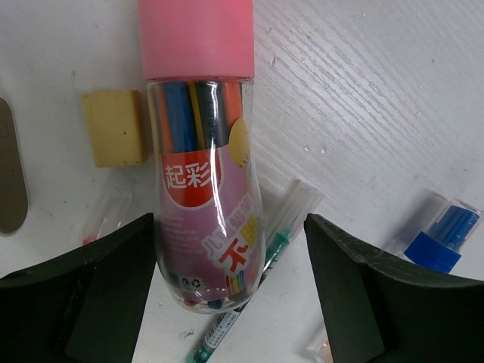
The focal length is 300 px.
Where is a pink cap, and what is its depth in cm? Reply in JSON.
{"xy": [192, 38], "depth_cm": 9.2}
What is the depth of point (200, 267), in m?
0.112
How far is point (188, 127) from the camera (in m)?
0.100
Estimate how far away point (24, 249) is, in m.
0.151
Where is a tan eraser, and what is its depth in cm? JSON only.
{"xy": [111, 111], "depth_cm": 12.3}
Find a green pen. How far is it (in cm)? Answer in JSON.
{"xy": [305, 197], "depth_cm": 15.7}
